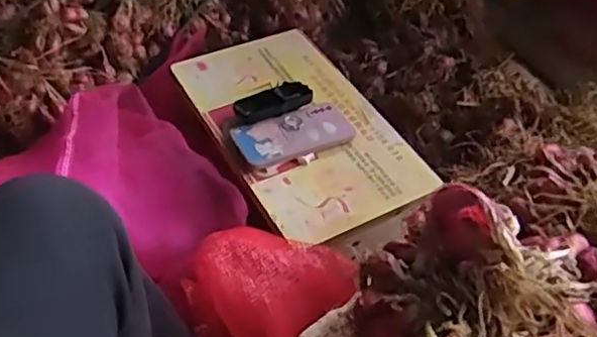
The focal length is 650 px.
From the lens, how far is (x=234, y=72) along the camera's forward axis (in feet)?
3.225

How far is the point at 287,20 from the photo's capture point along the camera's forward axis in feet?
3.737

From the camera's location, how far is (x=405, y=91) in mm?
1124

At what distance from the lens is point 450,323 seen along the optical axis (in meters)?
0.443

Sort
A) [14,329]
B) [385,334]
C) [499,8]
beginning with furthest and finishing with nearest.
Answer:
[499,8] → [385,334] → [14,329]

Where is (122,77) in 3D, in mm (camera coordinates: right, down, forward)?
(-284, -147, 1042)

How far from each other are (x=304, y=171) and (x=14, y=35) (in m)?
0.488

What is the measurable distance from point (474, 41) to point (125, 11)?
2.459ft

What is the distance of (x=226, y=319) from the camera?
26.41 inches

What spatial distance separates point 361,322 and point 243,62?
1.915 feet

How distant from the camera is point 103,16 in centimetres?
100.0

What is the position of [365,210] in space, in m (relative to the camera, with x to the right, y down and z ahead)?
(0.085, 0.053, 0.829)

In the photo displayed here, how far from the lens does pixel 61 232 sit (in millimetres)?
394

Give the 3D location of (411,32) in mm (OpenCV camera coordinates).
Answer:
(218, -261, 1253)

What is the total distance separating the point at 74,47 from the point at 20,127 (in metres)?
0.144

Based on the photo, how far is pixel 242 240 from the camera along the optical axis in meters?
0.708

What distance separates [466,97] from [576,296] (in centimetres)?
66.9

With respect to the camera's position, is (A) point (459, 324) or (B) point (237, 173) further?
(B) point (237, 173)

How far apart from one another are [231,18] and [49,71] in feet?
1.074

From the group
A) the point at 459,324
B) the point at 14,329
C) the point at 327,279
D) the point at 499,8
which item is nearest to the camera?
the point at 14,329

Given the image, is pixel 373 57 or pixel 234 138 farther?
pixel 373 57

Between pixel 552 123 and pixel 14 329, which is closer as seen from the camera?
pixel 14 329

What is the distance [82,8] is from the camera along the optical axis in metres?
0.974
